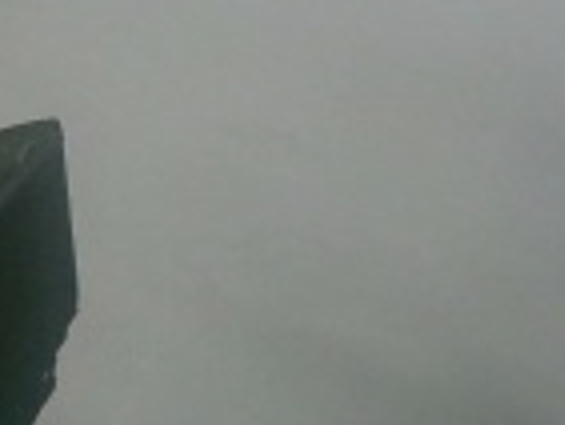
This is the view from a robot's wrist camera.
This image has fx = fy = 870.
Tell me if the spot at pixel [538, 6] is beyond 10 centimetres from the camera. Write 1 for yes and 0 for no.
1
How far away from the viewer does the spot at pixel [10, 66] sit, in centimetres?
Close to 18.0 centimetres.
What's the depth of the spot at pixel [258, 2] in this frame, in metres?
Roughly 0.183 metres from the viewpoint.
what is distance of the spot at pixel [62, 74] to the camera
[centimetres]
17.8 centimetres or so.
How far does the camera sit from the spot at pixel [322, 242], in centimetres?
The spot at pixel [322, 242] sits about 15.1 centimetres away.
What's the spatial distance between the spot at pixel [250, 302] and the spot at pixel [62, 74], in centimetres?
Best guess: 6.6 centimetres.
